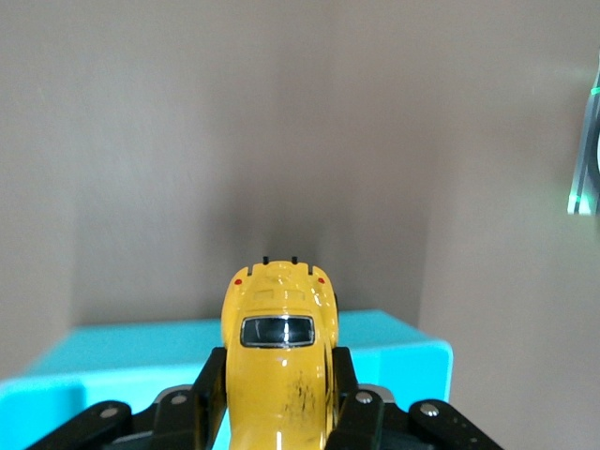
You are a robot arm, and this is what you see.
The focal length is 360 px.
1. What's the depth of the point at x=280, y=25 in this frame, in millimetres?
Its depth is about 319 millimetres.
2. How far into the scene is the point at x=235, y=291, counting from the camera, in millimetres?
The camera is 143 millimetres from the point at x=235, y=291.
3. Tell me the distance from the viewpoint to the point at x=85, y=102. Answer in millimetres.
I'd estimate 284 millimetres.
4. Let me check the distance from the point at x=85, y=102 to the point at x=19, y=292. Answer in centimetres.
Roughly 16.1 centimetres.
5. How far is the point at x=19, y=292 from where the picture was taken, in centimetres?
It's roughly 28.8 centimetres from the lens.
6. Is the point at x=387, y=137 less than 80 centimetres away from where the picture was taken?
Yes
